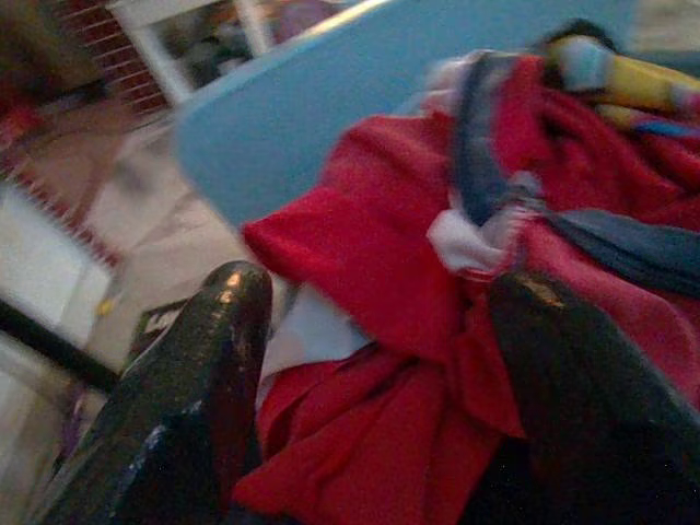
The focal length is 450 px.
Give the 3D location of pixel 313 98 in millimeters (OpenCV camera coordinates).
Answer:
(-26, -111, 301)

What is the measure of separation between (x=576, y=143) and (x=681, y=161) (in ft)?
0.11

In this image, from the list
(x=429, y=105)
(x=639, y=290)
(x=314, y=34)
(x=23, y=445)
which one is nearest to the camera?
(x=639, y=290)

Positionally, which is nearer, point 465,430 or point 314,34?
point 465,430

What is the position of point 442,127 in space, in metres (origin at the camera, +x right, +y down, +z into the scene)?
(0.038, -0.056, 0.183)

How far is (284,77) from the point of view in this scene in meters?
0.29

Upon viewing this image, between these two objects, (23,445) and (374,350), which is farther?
(23,445)

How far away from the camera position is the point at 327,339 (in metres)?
0.16

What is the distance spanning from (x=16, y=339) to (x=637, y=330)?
61.0cm

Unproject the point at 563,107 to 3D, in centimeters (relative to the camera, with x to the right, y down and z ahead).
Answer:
(8.6, -6.1, 17.5)

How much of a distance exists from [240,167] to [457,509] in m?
0.26

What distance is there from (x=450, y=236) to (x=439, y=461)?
0.222 feet

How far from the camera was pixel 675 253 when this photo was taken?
0.12 m

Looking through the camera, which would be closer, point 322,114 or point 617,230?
point 617,230

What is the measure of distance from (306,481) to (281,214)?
0.327 feet

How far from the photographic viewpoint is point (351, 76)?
301 millimetres

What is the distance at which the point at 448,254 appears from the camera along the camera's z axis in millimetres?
142

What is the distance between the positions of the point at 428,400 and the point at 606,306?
55 millimetres

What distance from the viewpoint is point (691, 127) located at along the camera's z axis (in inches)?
6.01

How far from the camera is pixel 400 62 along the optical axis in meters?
0.31

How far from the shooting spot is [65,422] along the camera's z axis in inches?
35.81

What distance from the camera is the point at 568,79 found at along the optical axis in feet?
0.59

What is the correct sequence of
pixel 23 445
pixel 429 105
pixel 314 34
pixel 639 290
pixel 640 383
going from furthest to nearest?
pixel 23 445 → pixel 314 34 → pixel 429 105 → pixel 639 290 → pixel 640 383
